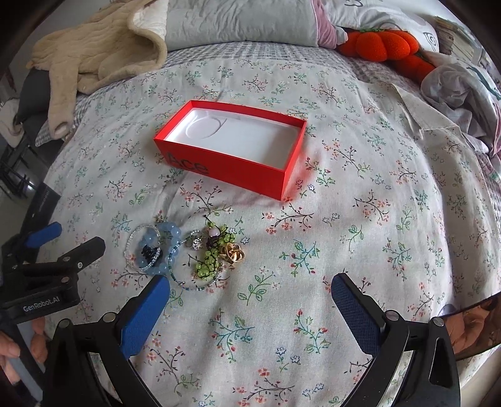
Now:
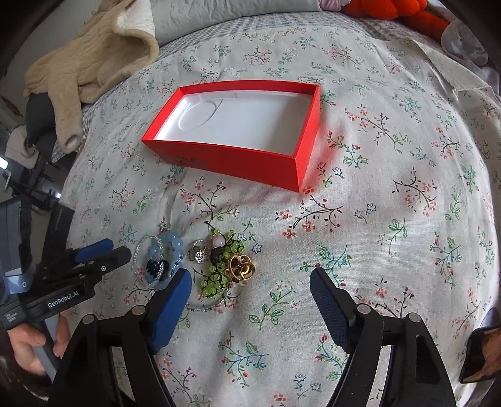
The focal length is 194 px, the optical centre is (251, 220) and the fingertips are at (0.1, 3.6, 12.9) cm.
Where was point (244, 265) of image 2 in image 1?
[234, 253]
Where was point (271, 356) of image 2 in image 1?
[257, 329]
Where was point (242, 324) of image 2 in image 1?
[232, 301]
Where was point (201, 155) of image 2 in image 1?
[205, 160]
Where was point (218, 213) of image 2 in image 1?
[215, 210]
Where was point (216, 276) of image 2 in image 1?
[210, 260]
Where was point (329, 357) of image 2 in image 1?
[305, 330]
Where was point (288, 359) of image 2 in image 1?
[271, 331]
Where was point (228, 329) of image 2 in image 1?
[218, 307]
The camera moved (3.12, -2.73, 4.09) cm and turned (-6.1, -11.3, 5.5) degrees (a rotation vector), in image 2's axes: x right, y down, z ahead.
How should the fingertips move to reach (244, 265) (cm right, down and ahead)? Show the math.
Match in image 1: (234, 253)
Lens distortion: small
Corrected for the turn = (234, 253) rotated by (6.1, 11.3, -5.5) degrees = (275, 232)
Parallax in y = 232 - 265 = -33 px
Pixels from centre = 232 - 220 = 12 px
Depth = (focal length * move down - pixels from centre * move ahead) / parallax = (194 * (-2.73) - 12 * 4.09) / (-33) = (-529.62 - 49.08) / (-33) = -578.7 / (-33) = 17.5 cm
Right of the camera = (x - centre x) * depth / focal length = (244 - 251) * 17.5 / 194 = -0.6 cm
Down from the camera = (y - centre y) * depth / focal length = (265 - 220) * 17.5 / 194 = 4.1 cm
Offset = (right, down, depth) - fingertips = (-0.6, 4.1, 17.5) - (0.1, 3.6, 12.9) = (-0.7, 0.5, 4.6) cm
Between the fingers? no
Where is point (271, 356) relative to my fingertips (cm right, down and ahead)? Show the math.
Match in image 1: (257, 329)
Lens distortion: too large to triangulate
Estimated depth: about 13.1 cm
Right of the camera: about 1.7 cm
Down from the camera: about 11.3 cm
Offset = (right, down, depth) - fingertips = (1.7, 11.3, 13.1) - (0.1, 3.6, 12.9) = (1.6, 7.7, 0.2) cm
Between the fingers? no
